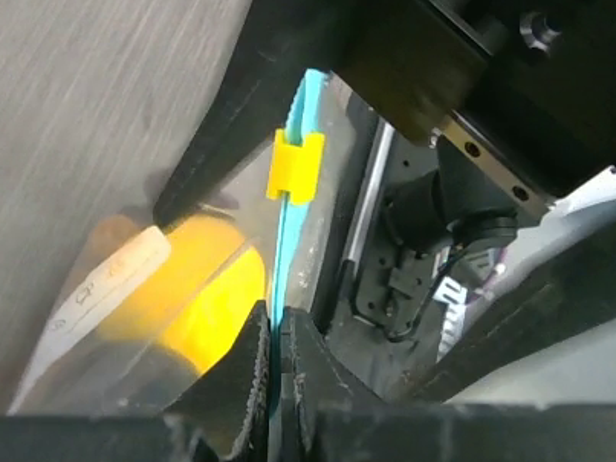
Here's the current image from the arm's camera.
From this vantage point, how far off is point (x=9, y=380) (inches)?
about 13.4 in
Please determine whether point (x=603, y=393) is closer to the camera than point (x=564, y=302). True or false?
false
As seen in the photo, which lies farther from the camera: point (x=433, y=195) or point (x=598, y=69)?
point (x=433, y=195)
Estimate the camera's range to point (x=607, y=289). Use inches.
about 5.0 in
